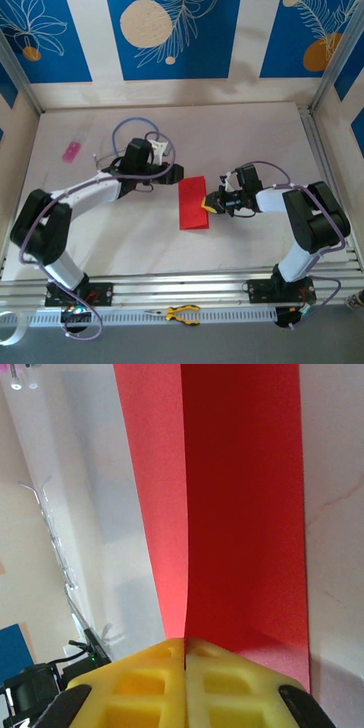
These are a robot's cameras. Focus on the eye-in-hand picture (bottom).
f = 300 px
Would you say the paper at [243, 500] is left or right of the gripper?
Right
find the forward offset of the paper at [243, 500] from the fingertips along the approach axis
Roughly 0.015 meters
